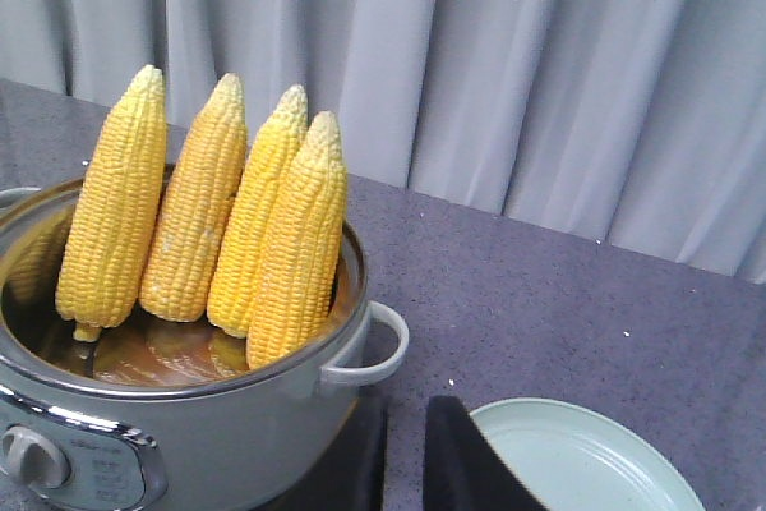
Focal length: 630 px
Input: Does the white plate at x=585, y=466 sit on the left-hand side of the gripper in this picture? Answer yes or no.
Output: No.
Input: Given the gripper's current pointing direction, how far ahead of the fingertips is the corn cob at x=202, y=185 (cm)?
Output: Around 33.4 cm forward.
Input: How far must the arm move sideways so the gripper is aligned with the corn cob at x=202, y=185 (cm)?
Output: Should be 13.9 cm to the left.
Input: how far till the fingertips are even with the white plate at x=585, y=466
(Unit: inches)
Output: Something like 11.2 in.
